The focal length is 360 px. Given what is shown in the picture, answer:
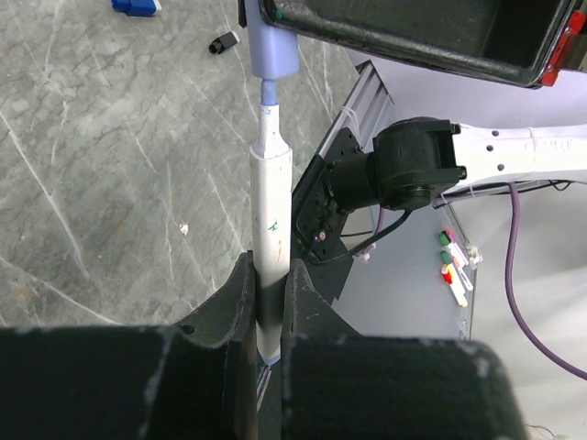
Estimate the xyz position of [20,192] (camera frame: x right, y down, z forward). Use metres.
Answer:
(-0.164, -0.018, 0.214)

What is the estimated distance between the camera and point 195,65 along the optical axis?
33.2 cm

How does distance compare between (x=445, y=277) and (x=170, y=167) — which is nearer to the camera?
(x=170, y=167)

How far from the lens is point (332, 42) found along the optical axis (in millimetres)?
89

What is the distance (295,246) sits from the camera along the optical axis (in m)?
0.38

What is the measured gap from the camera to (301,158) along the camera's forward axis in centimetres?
42.9

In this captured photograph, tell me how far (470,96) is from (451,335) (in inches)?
17.23

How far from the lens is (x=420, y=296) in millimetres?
605

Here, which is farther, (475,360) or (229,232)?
(229,232)

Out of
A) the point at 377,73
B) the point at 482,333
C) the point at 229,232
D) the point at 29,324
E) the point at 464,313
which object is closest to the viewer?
the point at 29,324

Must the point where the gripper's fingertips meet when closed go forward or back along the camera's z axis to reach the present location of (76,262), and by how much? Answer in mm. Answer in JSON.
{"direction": "forward", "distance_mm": 81}

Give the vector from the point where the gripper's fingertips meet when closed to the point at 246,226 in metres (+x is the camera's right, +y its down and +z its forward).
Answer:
(-0.038, -0.013, 0.195)

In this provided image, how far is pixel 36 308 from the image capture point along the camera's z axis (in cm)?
21.0

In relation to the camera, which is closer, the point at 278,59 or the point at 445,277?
the point at 278,59

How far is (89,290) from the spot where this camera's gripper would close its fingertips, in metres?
0.15

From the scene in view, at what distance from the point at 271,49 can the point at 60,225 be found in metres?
0.20

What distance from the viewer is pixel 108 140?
259mm

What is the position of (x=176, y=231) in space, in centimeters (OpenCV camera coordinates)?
(-9.3, 0.7, 28.8)

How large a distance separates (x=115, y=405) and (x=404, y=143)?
1.191 ft

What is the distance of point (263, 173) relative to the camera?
10.0 centimetres

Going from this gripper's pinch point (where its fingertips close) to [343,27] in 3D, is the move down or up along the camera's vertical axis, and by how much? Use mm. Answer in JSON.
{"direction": "up", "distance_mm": 64}

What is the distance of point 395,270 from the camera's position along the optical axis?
55.3 centimetres

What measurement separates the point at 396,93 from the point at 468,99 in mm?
120

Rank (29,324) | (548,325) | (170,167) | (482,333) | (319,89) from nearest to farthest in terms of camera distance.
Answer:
1. (29,324)
2. (170,167)
3. (319,89)
4. (548,325)
5. (482,333)

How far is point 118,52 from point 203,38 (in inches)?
3.73

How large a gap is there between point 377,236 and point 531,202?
0.59 m

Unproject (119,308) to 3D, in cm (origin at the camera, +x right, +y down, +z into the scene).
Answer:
(-11.9, 5.9, 24.5)
